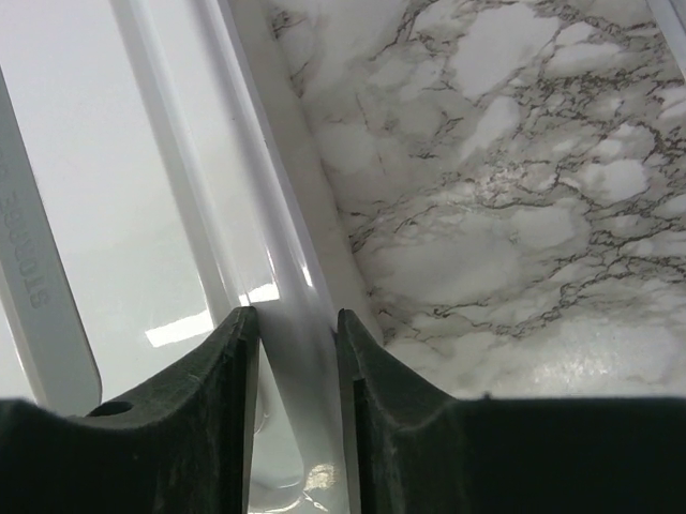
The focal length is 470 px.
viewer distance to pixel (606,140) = 25.2 cm.
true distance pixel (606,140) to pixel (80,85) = 25.0 cm.
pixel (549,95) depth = 25.8 cm.
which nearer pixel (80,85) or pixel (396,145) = Pixel (80,85).
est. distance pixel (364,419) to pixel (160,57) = 13.6 cm.
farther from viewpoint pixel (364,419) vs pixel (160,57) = Pixel (160,57).
